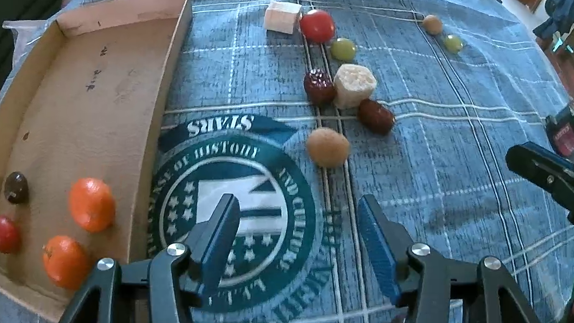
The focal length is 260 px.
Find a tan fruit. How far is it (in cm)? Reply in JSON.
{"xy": [327, 147], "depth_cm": 15.8}
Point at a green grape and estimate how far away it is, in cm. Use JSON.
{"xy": [342, 48], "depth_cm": 21.9}
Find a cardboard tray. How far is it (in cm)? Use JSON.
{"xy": [91, 83], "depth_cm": 18.2}
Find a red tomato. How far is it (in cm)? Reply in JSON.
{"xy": [318, 26], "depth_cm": 22.1}
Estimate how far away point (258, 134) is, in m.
0.179
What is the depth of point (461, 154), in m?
0.187
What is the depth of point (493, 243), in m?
0.146
